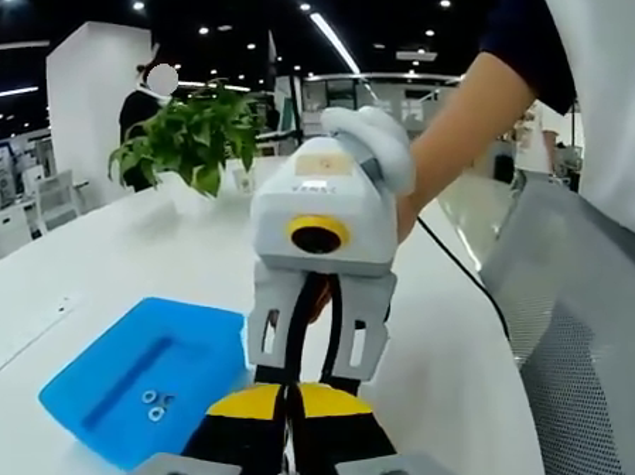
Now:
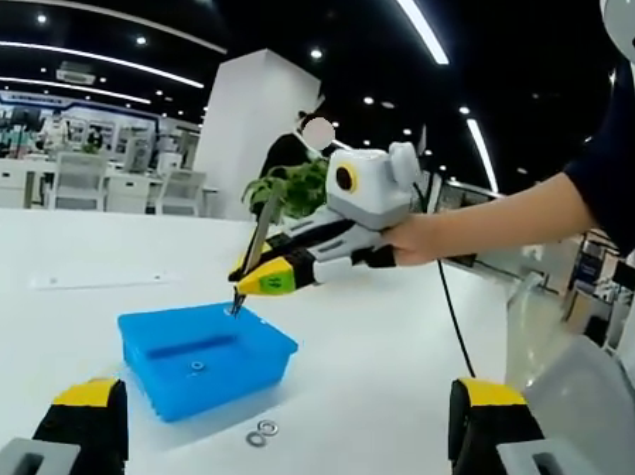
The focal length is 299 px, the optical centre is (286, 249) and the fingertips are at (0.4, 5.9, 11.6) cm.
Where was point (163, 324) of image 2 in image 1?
[90, 368]
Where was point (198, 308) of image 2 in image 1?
[116, 326]
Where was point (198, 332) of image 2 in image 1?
[129, 355]
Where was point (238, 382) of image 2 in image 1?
[208, 390]
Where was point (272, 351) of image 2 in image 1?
[221, 335]
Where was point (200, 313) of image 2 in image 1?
[120, 330]
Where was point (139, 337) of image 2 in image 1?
[73, 403]
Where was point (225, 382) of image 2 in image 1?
[195, 398]
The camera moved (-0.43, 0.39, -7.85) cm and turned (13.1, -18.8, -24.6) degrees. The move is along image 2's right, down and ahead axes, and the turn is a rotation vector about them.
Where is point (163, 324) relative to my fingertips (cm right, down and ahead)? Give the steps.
In image 1: (90, 368)
Lens distortion: too large to triangulate
Depth by eye ≈ 31.3 cm
Right of the camera ≈ -14.0 cm
Down from the camera ≈ 8.5 cm
Offset = (right, down, depth) - fingertips = (-14.0, 8.5, 31.3) - (0.4, 5.9, 11.6) = (-14.4, 2.6, 19.7) cm
Between the fingers? no
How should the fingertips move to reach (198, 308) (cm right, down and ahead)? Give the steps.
In image 1: (116, 326)
Lens distortion: too large to triangulate
Depth by eye ≈ 34.7 cm
Right of the camera ≈ -10.6 cm
Down from the camera ≈ 7.2 cm
Offset = (right, down, depth) - fingertips = (-10.6, 7.2, 34.7) - (0.4, 5.9, 11.6) = (-11.0, 1.3, 23.1) cm
Between the fingers? no
